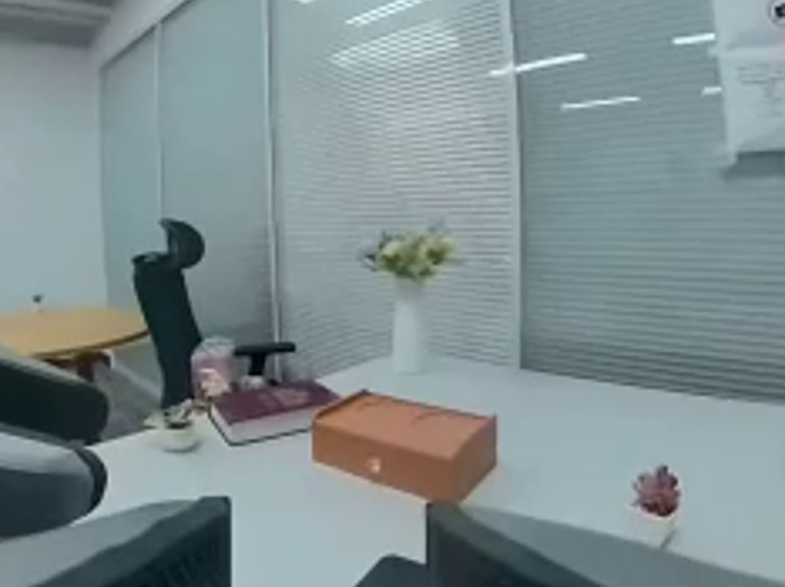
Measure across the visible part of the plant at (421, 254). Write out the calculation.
Actual size: about 21.4 cm
Opposite edges: (364, 263), (453, 250)
Apparent size = sqrt((453 - 364)^2 + (263 - 250)^2) = 90 px
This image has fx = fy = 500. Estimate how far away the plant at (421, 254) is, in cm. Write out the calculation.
Distance = focal length * actual size / apparent size = 500 * 21.4 / 90 = 118.9 cm
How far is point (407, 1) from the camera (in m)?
1.52
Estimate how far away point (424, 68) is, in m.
1.50
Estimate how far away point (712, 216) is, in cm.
98.3
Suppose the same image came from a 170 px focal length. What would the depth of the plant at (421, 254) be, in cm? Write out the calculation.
Distance = focal length * actual size / apparent size = 170 * 21.4 / 90 = 40.4 cm
